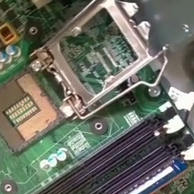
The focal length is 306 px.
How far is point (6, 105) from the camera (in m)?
0.201
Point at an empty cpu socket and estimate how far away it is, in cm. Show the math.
Pixel: (24, 107)
Edges: (2, 85), (39, 136)
Span in the image = sqrt((39 - 2)^2 + (136 - 85)^2) = 63 px
Real span ≈ 4.1 cm
Depth = focal length * real span / span in the image = 306 * 4.1 / 63 = 19.9 cm
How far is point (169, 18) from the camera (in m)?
0.141
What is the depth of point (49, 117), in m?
0.201
